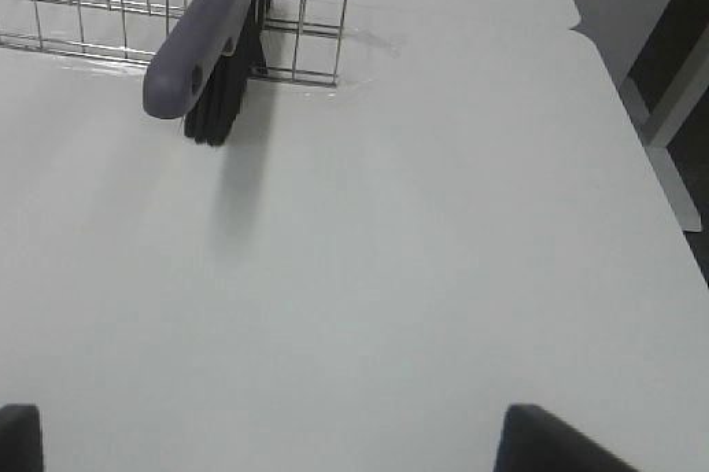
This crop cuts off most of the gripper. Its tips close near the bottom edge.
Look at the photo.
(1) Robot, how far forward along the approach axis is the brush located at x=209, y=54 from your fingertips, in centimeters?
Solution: The brush located at x=209, y=54 is 31.2 centimeters ahead.
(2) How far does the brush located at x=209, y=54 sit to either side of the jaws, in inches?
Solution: I'd say 1.1 inches to the left.
